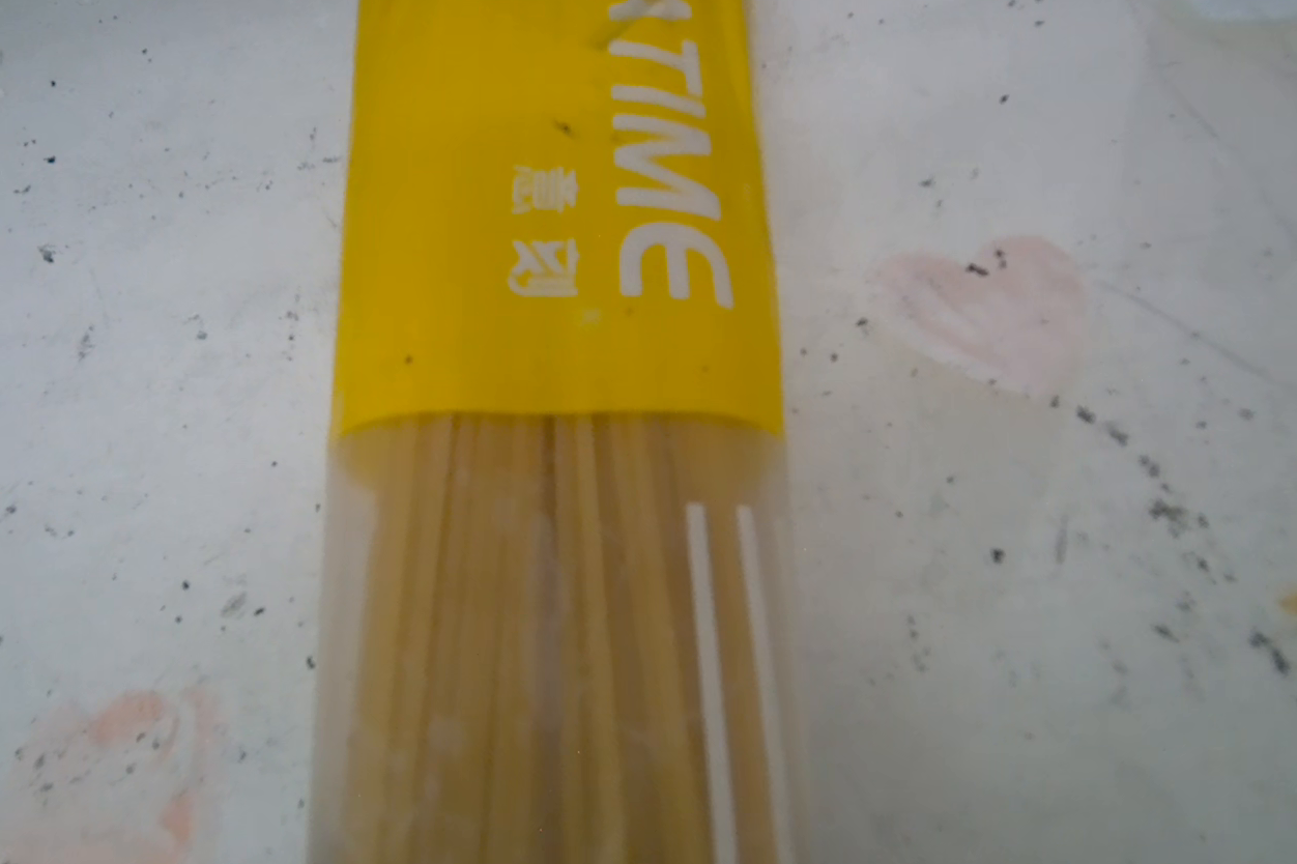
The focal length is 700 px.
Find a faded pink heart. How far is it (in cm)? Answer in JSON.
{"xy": [996, 314], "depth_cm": 12.9}
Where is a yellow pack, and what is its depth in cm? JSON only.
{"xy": [553, 210], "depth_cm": 9.8}
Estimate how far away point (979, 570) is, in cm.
11.2
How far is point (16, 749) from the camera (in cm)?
11.9
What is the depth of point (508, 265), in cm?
9.4
